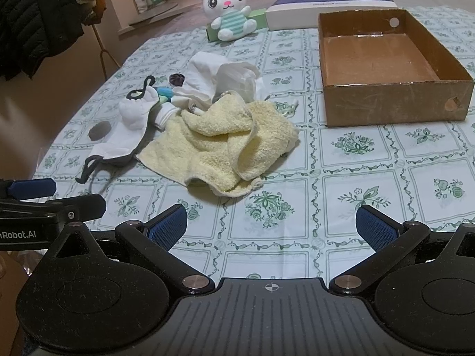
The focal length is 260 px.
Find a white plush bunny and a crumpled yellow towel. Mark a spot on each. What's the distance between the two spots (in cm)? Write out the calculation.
White plush bunny: pixel (230, 10), depth: about 62.8 cm
Crumpled yellow towel: pixel (223, 141), depth: about 30.8 cm
Offset in the image plane: about 35.8 cm
Depth offset = 62.8 - 30.8 = 32.0 cm
Distance = sqrt(offset in the image plane^2 + depth offset^2) = sqrt(35.8^2 + 32.0^2) = 48.0 cm
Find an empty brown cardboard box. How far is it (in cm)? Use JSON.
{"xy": [394, 109], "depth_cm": 31.1}
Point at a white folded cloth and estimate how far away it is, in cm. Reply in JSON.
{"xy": [220, 78], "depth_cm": 38.0}
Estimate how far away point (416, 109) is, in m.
0.304
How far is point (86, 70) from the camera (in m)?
1.317
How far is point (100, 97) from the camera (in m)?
0.574
